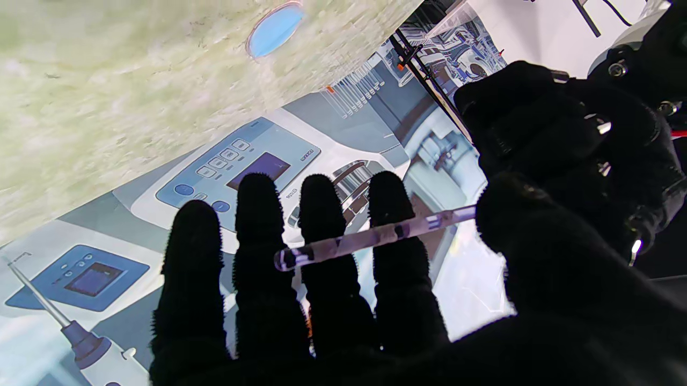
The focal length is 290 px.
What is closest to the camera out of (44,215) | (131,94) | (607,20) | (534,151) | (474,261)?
(534,151)

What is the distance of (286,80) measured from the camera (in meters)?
0.56

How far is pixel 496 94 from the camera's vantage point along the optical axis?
6.38 inches

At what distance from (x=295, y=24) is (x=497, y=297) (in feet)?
3.17

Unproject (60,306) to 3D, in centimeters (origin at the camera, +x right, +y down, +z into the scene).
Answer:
(-38.5, 15.4, 39.5)

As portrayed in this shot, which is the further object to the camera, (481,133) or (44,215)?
(44,215)

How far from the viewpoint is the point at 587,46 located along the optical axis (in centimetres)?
259.8

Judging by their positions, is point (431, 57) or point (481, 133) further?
point (431, 57)

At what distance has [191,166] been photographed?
0.57 m

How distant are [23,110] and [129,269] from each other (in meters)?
0.32

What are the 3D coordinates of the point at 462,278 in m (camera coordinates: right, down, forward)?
(0.363, 0.255, 0.881)

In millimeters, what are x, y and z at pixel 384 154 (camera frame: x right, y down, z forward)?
(135, -125, 929)

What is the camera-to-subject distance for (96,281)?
424 mm

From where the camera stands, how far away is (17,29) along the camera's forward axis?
15.8 cm

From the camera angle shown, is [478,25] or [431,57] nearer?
[431,57]

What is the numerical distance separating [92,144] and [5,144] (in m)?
0.08

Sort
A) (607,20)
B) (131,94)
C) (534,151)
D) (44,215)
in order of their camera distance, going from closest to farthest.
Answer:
(534,151)
(131,94)
(44,215)
(607,20)

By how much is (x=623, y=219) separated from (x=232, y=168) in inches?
24.01

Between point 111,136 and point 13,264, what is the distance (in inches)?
10.27

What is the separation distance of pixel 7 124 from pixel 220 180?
0.38 m

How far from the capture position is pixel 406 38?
1227 mm

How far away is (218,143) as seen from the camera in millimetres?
619

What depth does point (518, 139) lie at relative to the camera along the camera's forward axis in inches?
5.83
